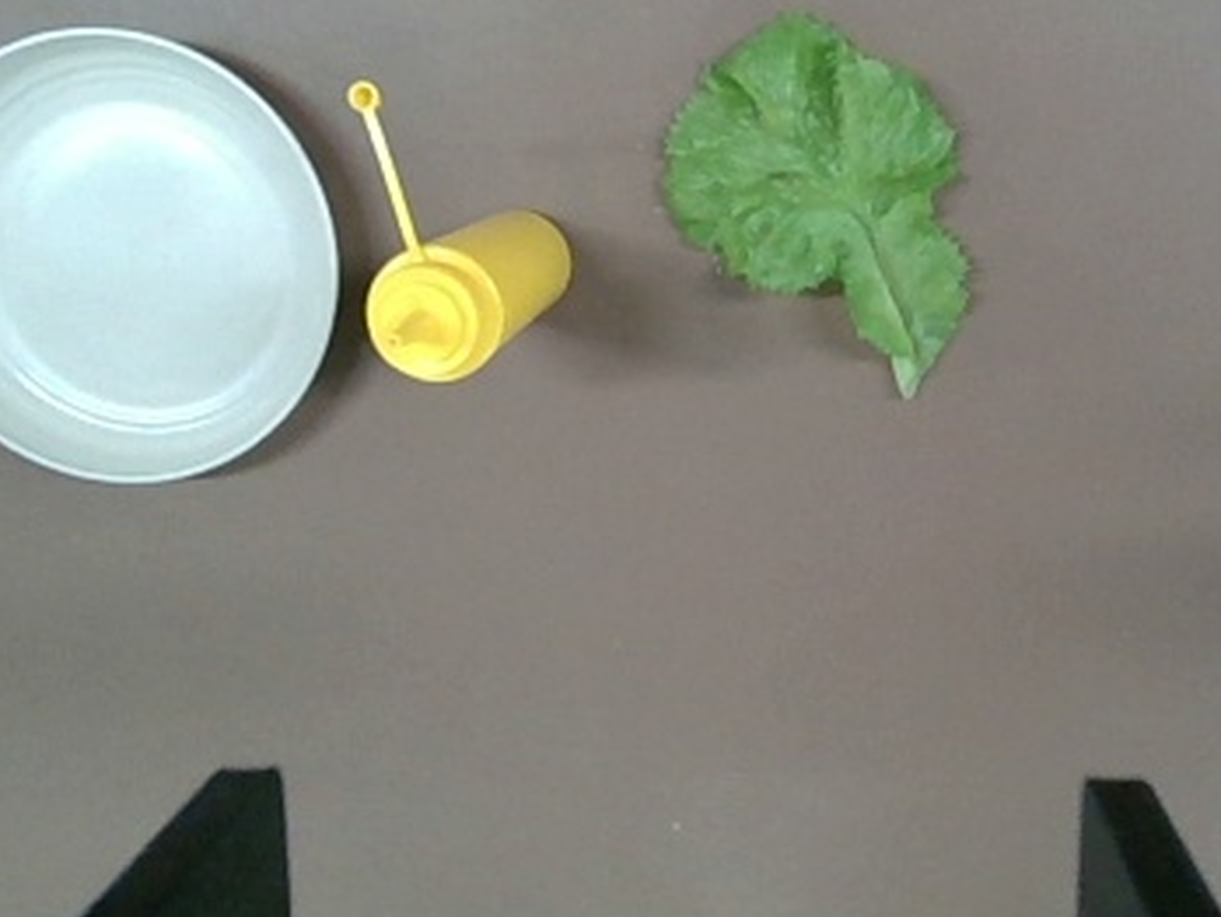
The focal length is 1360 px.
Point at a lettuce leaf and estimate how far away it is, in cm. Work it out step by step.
Position in the image: (813, 152)
Edges: (700, 87), (968, 278)
Size in the image = √((968 - 700)² + (278 - 87)²) = 329 px
True size ≈ 14.1 cm
Depth = focal length · true size / size in the image = 1360 · 14.1 / 329 = 58.3 cm
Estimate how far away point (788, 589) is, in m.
0.626
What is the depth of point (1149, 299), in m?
0.600
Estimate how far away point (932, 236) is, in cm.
58.6
